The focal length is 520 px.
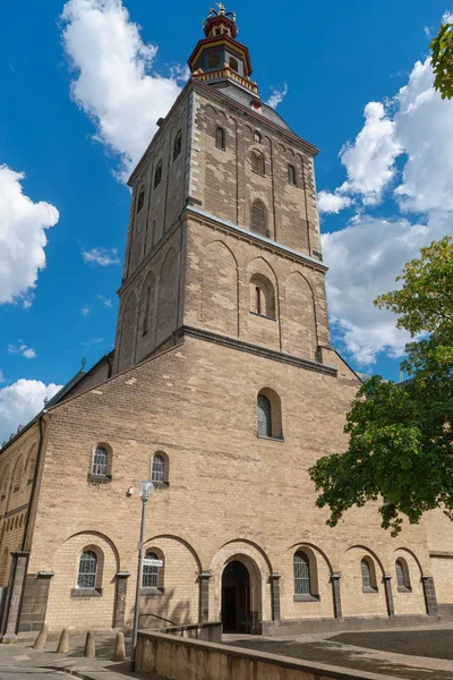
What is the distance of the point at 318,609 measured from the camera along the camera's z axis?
17938 millimetres

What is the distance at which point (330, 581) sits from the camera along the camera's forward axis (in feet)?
60.9

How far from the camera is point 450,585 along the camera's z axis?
23.0m

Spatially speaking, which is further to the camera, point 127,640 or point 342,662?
point 127,640

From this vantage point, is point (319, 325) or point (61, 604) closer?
point (61, 604)

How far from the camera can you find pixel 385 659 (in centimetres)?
1152

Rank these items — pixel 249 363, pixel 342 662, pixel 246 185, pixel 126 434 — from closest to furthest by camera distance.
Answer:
pixel 342 662 → pixel 126 434 → pixel 249 363 → pixel 246 185

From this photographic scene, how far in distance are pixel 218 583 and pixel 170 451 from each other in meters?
4.37

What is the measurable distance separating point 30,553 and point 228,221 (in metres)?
15.4

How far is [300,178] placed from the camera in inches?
1098

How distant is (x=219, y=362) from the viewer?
1950cm

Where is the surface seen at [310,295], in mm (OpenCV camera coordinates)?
(3977, -2108, 24328)

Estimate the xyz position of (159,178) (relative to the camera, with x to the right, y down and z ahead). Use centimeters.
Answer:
(-355, -851, 2722)

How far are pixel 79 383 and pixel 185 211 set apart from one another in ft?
46.8

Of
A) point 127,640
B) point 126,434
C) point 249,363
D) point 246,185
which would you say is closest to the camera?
point 127,640

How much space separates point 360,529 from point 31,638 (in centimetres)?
1237

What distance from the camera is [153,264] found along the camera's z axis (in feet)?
79.0

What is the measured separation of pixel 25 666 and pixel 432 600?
55.1ft

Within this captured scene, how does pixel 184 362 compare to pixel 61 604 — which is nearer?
pixel 61 604

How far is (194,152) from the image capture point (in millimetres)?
24016

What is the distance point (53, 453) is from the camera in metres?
14.9

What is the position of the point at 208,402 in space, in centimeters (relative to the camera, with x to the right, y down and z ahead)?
(-63, 225, 1844)

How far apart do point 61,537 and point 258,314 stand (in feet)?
38.7
